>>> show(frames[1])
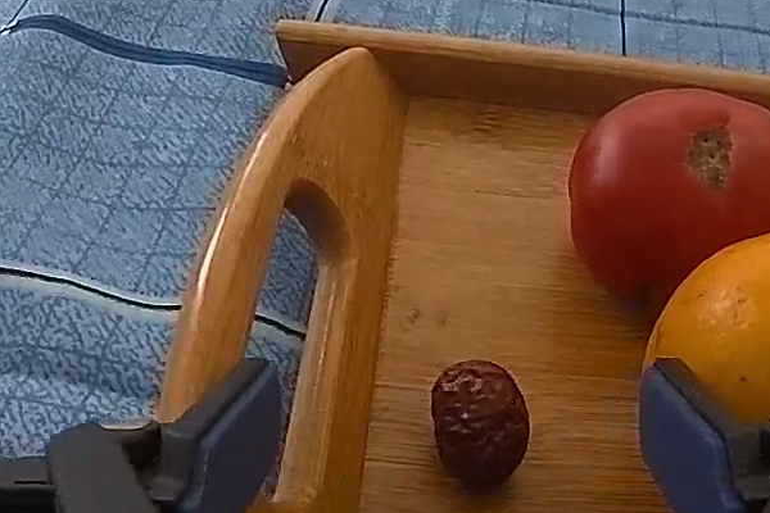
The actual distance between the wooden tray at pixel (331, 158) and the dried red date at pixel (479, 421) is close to 82 mm.
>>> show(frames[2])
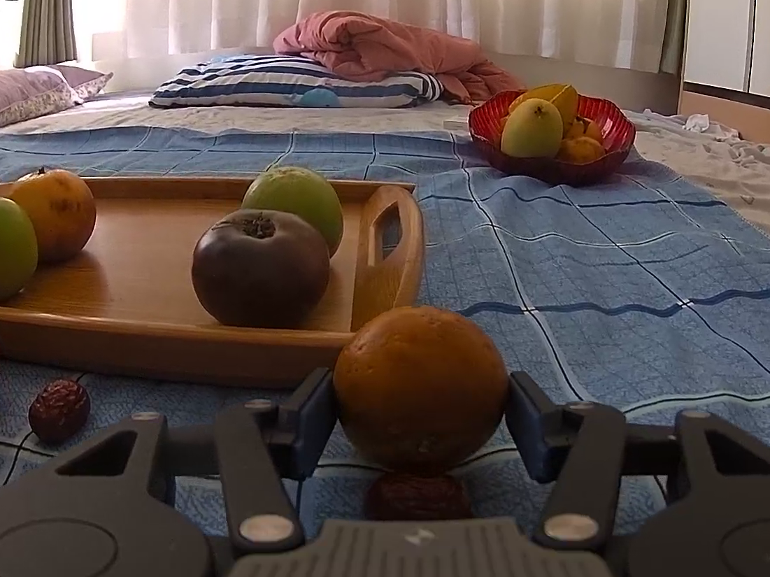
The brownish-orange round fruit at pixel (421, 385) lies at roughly 118 mm from the camera.
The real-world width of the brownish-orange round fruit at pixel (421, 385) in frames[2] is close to 42 mm.
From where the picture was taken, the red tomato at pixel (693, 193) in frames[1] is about 212 mm away.
